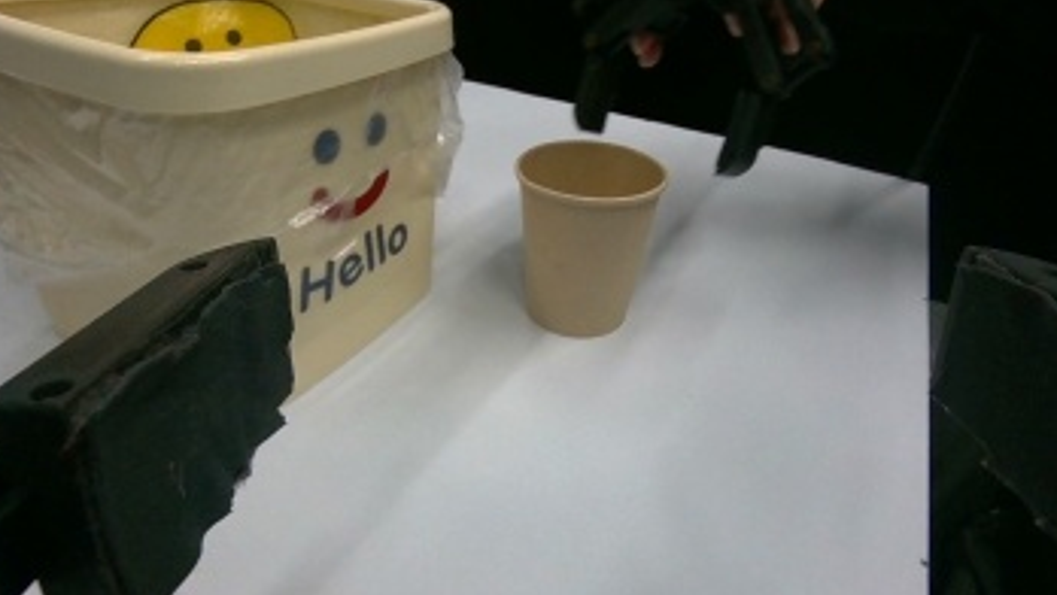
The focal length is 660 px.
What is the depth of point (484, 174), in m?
0.503
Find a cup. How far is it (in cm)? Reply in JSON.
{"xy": [590, 235], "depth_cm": 29.6}
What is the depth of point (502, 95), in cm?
68.5
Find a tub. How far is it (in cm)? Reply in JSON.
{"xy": [192, 138], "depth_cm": 20.8}
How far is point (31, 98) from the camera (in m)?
0.221
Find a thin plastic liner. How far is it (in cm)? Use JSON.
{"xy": [74, 204], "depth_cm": 23.4}
